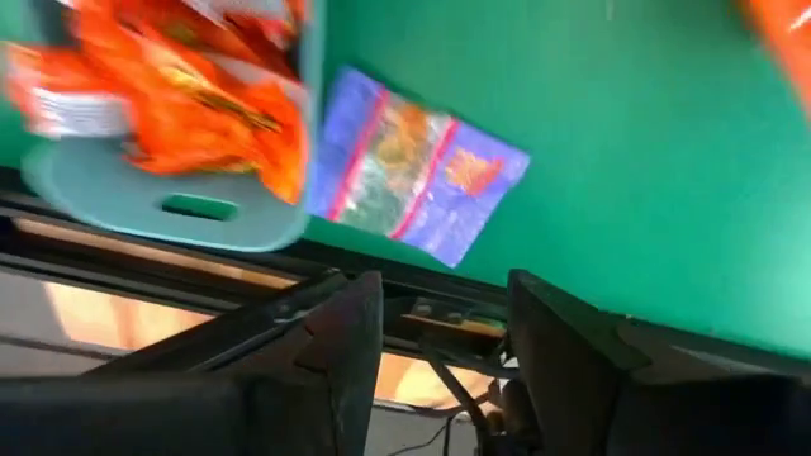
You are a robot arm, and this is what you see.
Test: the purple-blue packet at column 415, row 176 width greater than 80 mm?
Yes.
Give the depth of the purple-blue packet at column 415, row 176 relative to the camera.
It's 0.206 m away.
